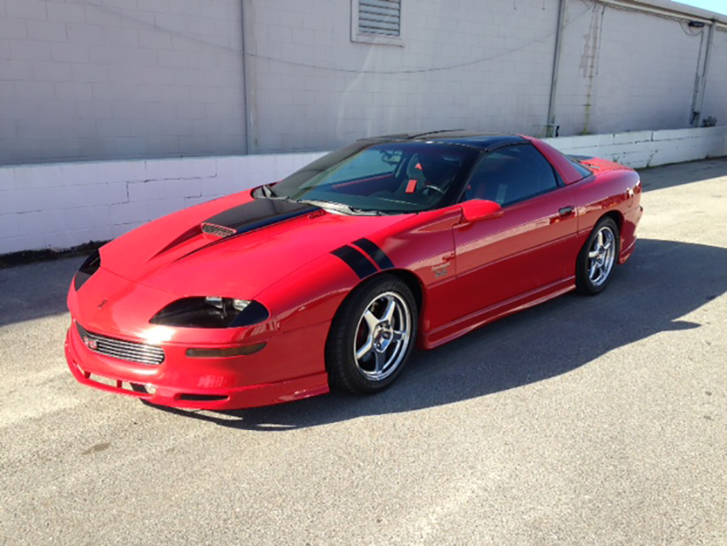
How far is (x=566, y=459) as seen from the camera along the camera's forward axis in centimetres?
299

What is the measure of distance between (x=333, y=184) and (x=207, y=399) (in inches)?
74.8

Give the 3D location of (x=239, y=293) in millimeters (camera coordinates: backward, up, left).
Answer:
(-3131, -101, 595)

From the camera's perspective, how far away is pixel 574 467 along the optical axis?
2.92 m

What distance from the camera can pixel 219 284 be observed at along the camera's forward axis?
126 inches

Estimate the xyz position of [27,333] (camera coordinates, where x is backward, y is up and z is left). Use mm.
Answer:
(-4562, -422, 2357)

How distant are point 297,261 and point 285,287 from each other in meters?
0.21

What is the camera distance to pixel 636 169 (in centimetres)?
1412

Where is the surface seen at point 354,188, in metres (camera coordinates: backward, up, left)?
(-4.34, 0.56, 0.06)

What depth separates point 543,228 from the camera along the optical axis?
4547 millimetres

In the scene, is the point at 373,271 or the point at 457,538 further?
the point at 373,271

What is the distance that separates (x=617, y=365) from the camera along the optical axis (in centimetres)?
399

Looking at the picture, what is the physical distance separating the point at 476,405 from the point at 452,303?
680 mm

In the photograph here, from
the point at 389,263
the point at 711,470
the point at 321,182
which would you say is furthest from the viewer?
the point at 321,182

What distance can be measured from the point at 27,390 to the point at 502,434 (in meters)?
2.62

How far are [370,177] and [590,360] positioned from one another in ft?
6.12

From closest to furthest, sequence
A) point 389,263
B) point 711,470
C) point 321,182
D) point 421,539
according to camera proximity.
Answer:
1. point 421,539
2. point 711,470
3. point 389,263
4. point 321,182

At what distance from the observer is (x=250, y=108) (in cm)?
878

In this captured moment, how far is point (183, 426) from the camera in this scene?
10.8 ft

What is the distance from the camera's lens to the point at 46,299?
532 cm

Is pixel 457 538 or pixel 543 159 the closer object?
pixel 457 538

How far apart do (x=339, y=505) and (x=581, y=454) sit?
46.5 inches

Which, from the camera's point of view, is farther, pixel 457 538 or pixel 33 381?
pixel 33 381
